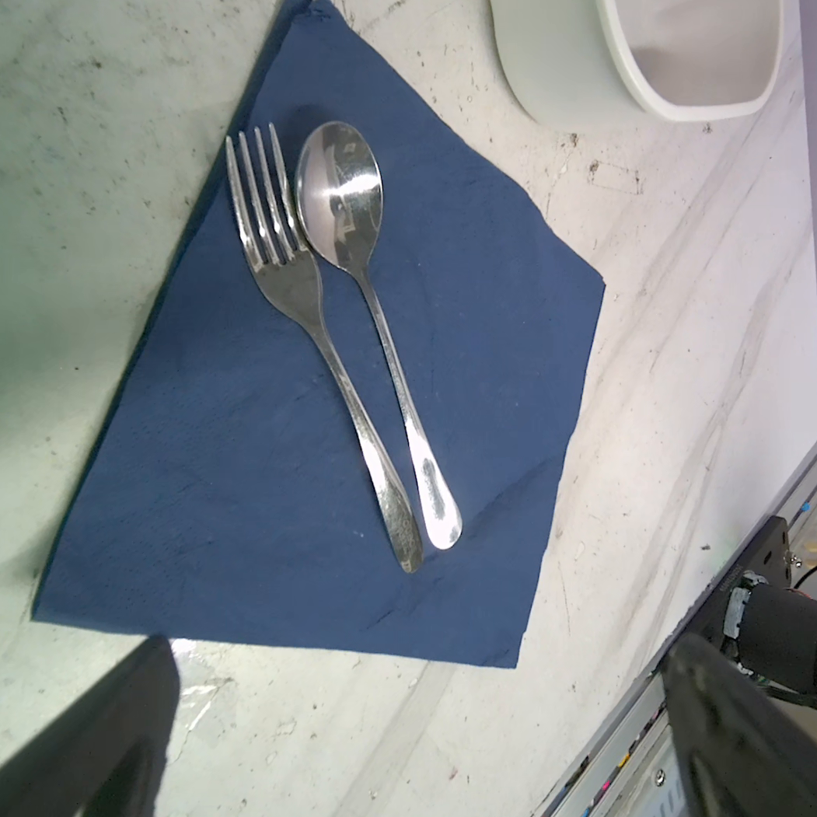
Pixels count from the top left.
<question>If a marble started at the navy paper napkin at [263, 435] and rolled straight toward the left edge of the photo, would it cross the photo's centre line?</question>
<answer>No.</answer>
<question>Which side of the photo, bottom or top, should a crop start from so that the spoon at [343, 184] disappears before the fork at [312, 315]?</question>
<answer>Top.</answer>
